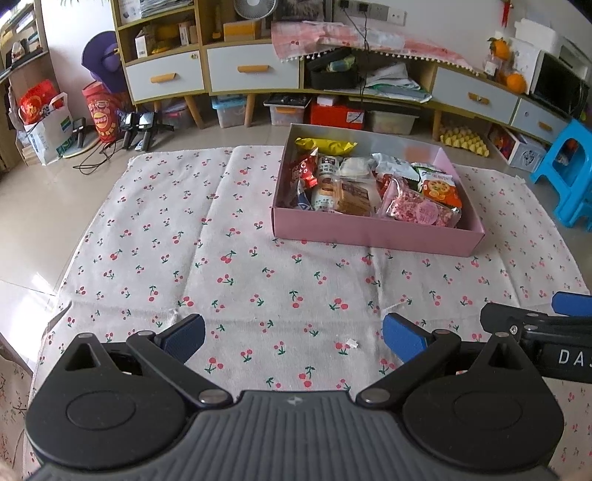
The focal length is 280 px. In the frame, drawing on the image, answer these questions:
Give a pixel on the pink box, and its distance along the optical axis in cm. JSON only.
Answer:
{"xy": [374, 231], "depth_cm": 27.5}

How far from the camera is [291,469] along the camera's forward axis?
0.124 ft

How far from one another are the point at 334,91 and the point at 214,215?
870mm

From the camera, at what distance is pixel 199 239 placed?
301mm

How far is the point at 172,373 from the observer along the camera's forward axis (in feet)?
0.22

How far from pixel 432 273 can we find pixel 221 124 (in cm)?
111.2

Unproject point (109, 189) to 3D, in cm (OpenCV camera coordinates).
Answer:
(-71.4, -24.0, 87.6)

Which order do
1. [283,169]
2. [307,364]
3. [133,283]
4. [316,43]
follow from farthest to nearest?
[316,43] > [283,169] > [133,283] > [307,364]

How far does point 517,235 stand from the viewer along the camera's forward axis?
0.32m

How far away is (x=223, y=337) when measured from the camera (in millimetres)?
231

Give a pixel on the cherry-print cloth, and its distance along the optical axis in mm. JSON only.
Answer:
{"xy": [229, 259], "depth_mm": 283}

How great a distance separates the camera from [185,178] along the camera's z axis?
0.37 metres

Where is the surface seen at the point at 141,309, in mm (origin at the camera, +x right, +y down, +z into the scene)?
(-153, 58, 244)

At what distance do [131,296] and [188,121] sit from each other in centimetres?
110.1

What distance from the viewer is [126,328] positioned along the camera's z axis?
23.0cm

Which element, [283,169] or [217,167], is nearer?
[283,169]

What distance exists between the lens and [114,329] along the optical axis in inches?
8.97

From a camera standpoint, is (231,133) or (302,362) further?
(231,133)

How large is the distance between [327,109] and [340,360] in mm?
1021
